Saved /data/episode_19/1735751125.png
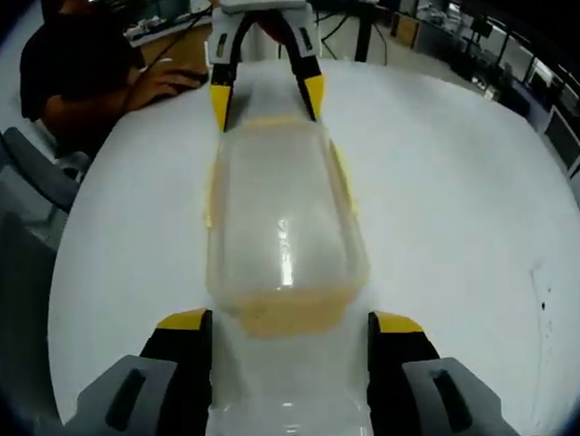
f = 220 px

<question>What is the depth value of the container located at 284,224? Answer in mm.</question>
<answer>164 millimeters.</answer>
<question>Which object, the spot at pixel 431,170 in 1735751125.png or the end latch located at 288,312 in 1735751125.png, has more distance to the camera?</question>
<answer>The spot at pixel 431,170 in 1735751125.png.</answer>
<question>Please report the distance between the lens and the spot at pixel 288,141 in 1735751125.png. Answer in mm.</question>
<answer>211 millimeters.</answer>
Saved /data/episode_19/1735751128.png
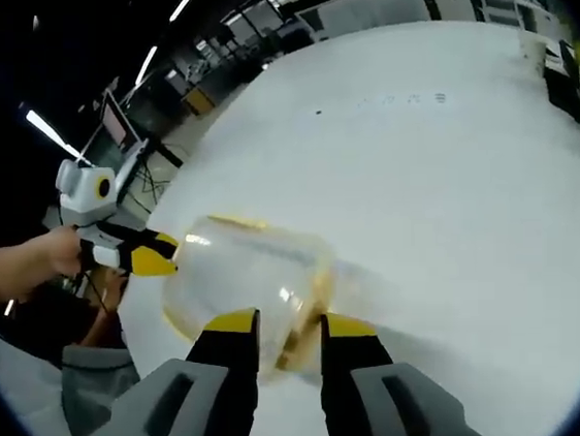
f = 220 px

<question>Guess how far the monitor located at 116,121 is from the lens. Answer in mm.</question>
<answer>545 millimeters.</answer>
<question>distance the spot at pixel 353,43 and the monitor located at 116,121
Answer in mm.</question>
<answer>846 millimeters.</answer>
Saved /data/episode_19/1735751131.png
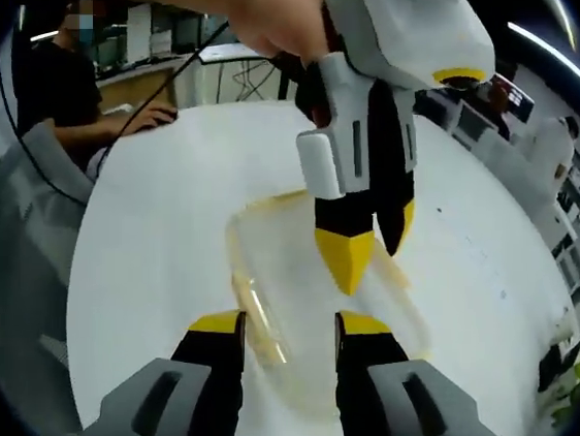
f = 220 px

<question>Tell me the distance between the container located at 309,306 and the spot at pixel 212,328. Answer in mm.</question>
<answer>132 millimeters.</answer>
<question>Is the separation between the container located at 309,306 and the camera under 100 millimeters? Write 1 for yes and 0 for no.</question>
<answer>0</answer>
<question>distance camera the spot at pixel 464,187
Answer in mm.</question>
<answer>426 millimeters.</answer>
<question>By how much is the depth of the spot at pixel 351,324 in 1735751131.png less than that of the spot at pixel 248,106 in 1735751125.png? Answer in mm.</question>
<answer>157 millimeters.</answer>
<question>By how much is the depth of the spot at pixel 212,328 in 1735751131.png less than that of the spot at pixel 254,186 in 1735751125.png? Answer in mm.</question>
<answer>96 millimeters.</answer>
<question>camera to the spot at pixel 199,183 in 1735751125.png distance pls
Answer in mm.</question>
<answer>186 millimeters.</answer>
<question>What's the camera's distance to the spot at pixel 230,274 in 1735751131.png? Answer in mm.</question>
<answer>213 millimeters.</answer>
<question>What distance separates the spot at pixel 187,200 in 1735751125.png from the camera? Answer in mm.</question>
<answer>176 millimeters.</answer>
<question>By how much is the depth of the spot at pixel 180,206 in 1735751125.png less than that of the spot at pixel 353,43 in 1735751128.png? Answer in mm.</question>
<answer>324 millimeters.</answer>
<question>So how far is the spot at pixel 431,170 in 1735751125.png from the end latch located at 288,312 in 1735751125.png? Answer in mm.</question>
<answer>198 millimeters.</answer>
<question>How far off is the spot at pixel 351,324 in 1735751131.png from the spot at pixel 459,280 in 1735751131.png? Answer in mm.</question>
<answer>266 millimeters.</answer>
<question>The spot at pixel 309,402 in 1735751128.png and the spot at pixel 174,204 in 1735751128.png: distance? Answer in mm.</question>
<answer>510 millimeters.</answer>
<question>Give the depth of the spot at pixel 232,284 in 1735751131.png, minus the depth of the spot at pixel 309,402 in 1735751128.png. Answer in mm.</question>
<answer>71 millimeters.</answer>
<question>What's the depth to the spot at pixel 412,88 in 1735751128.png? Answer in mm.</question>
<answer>259 millimeters.</answer>
